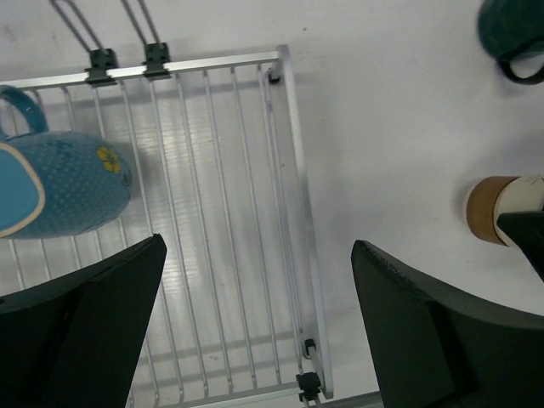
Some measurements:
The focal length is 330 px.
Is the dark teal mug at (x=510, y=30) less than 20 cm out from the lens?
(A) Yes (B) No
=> B
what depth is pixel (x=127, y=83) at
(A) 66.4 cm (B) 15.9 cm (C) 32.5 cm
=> C
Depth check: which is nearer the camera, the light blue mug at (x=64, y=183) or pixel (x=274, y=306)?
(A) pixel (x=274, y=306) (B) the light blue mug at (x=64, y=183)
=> B
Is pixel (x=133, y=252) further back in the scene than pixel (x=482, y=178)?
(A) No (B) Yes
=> A
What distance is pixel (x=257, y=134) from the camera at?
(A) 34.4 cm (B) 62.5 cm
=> A
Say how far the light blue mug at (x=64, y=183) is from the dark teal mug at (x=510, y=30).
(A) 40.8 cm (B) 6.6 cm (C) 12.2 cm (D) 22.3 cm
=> A
